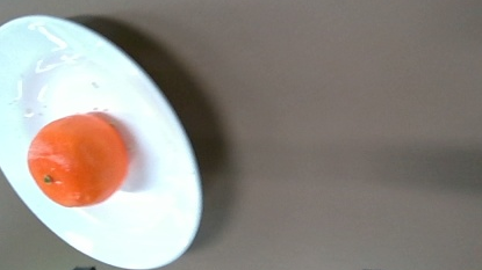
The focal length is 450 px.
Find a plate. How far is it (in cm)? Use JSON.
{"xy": [16, 70], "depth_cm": 35.3}
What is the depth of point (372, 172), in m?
0.285
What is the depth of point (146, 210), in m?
0.363
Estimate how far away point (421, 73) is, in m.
0.247
